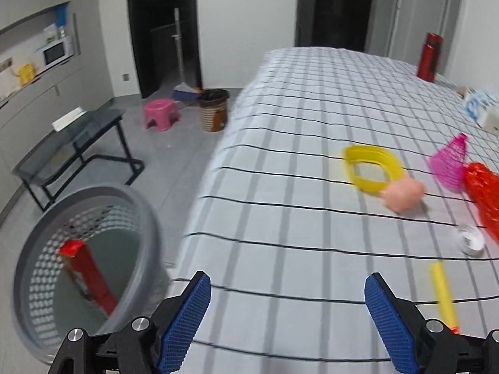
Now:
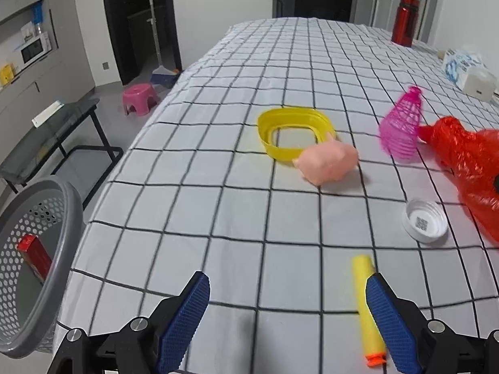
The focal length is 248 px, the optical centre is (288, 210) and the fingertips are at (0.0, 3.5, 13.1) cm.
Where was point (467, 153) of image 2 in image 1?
[493, 191]
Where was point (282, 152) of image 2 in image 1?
[368, 184]
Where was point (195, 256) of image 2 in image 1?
[316, 266]
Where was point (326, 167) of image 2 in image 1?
[407, 198]
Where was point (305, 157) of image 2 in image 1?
[392, 190]
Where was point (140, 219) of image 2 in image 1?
[255, 233]
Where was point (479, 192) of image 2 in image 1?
out of view
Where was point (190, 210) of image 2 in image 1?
[302, 228]
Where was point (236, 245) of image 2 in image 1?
[348, 256]
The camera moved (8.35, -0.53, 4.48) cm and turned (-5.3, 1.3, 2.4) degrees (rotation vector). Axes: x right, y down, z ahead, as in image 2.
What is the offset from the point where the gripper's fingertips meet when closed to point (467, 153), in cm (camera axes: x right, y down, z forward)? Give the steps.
Same point in image 1: (493, 191)
Lens distortion: too large to triangulate
Depth by eye ≈ 17.4 cm
Right of the camera ≈ 15.8 cm
Down from the camera ≈ -5.1 cm
Offset = (right, down, depth) − fingertips = (15.8, -5.1, 17.4) − (0.0, 3.5, 13.1) = (15.8, -8.6, 4.3) cm
Would the fingertips close on that exact spot? no
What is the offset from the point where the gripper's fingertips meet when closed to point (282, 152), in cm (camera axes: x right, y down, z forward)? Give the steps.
Same point in image 1: (368, 184)
Lens distortion: small
With the camera's turn undone = (368, 184) rotated by (5.3, -1.3, -2.4) degrees = (361, 158)
Shift in x = 361 − 282 = 79 px
Pixels from centre = 361 − 288 = 73 px
Depth = (focal length × move right − pixels from centre × move ahead) ÷ shift = (248 × 8.35 − 73 × 4.48) ÷ 79 = (2070.8 − 327.04) ÷ 79 = 1743.76 ÷ 79 = 22.1 cm
Right of the camera = (x − centre x) × depth ÷ focal length = (282 − 288) × 22.1 ÷ 248 = -0.5 cm
Down from the camera = (y − centre y) × depth ÷ focal length = (152 − 210) × 22.1 ÷ 248 = -5.2 cm
Offset = (right, down, depth) − fingertips = (-0.5, -5.2, 22.1) − (0.0, 3.5, 13.1) = (-0.5, -8.7, 9.0) cm
Would the fingertips close on that exact spot? no
